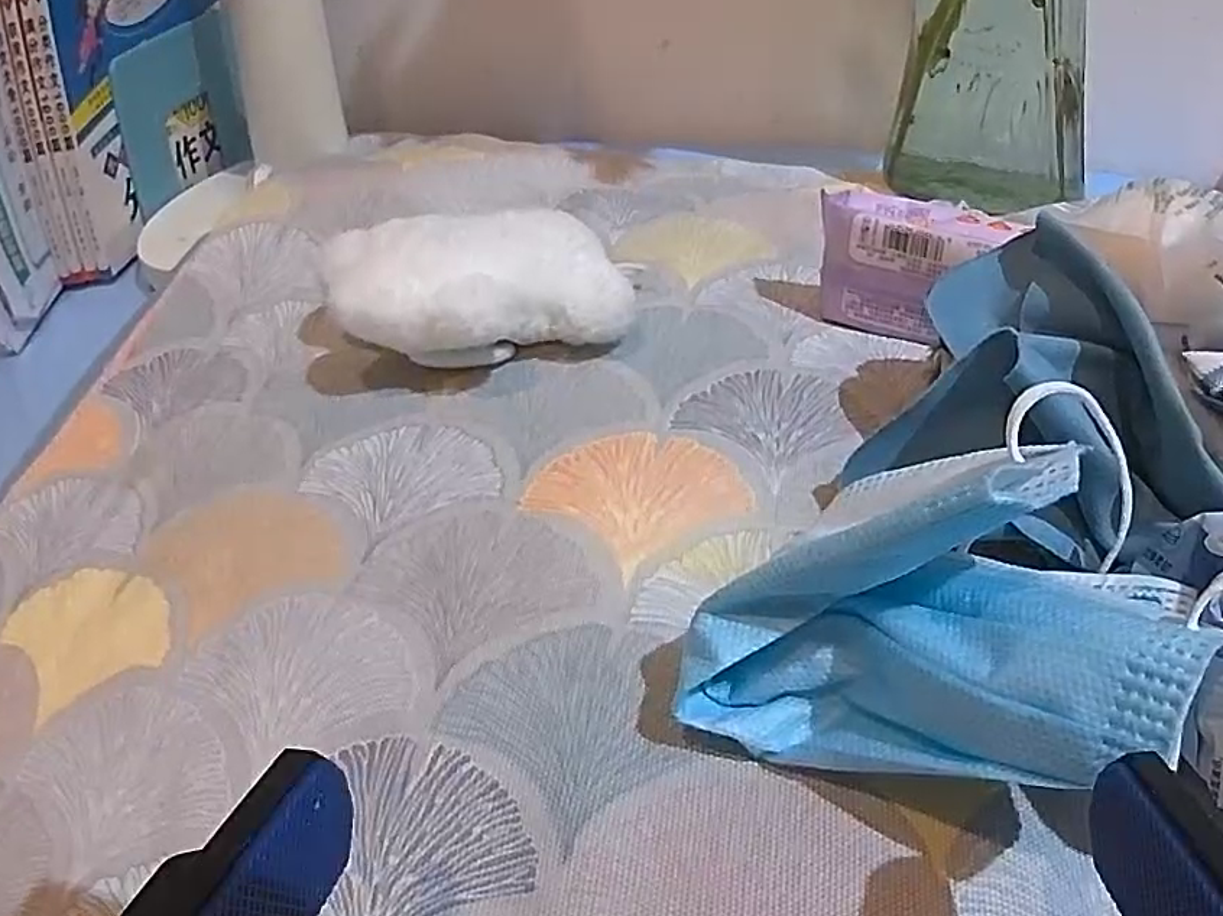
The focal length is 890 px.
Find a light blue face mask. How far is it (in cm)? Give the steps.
Pixel: (879, 647)
Opposite edges: (950, 775), (975, 453)
Span in pixels = √((975 - 950)² + (775 - 453)²) = 323 px
Real span ≈ 5.2 cm
Distance = focal length · real span / span in pixels = 890 · 5.2 / 323 = 14.3 cm
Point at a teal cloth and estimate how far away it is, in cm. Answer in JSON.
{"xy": [1040, 308], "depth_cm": 19.8}
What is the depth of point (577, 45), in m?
0.404
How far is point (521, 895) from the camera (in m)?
0.138
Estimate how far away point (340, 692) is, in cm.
16.8
